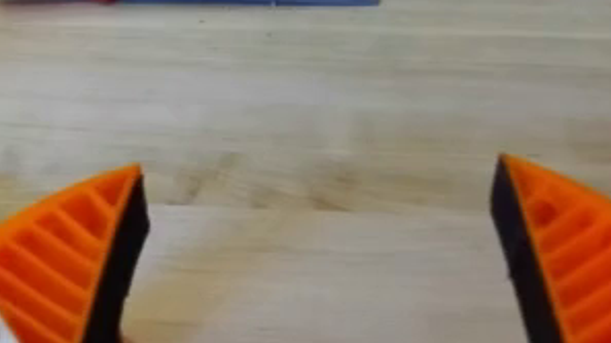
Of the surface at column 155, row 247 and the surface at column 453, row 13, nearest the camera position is the surface at column 155, row 247.
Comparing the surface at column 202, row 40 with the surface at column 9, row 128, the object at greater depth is the surface at column 202, row 40.
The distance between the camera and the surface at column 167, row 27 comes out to 55.2cm.
